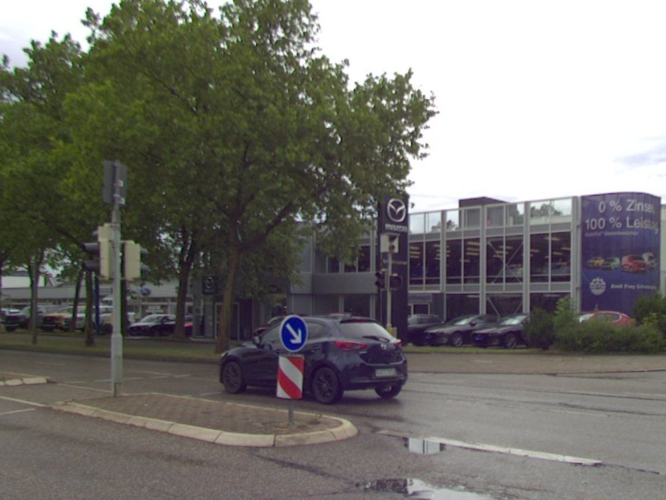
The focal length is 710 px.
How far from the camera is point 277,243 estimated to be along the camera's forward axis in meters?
34.9

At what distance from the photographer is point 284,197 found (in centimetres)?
2118

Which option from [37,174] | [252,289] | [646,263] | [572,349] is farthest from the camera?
[252,289]

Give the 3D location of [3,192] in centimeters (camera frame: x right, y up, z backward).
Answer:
(-1147, 192, -2639)

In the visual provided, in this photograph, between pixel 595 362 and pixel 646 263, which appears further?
pixel 646 263

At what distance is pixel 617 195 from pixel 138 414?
1010 inches

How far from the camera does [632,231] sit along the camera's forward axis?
29719 millimetres

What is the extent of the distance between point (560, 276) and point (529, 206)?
3.58m

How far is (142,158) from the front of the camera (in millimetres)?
22661

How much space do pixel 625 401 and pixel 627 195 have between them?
66.0 ft

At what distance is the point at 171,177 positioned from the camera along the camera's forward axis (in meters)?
21.0

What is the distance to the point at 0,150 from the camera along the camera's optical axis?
32.1 m

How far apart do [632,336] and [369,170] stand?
10.0 meters

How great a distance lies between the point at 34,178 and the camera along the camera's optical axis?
86.1ft

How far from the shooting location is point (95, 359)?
2867 centimetres

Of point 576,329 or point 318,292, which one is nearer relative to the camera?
point 576,329

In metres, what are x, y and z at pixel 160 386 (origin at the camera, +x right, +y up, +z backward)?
(-3.79, -2.95, -15.98)

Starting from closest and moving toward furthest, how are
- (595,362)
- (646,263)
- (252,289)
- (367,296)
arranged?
(595,362) < (646,263) < (252,289) < (367,296)

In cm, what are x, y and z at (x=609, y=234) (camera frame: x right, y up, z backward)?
(1214, 67, -3010)

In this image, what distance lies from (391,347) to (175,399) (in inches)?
149

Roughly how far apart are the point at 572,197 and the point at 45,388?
24144 millimetres

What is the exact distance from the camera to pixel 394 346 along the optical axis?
35.7 ft

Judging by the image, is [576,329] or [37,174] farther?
[37,174]
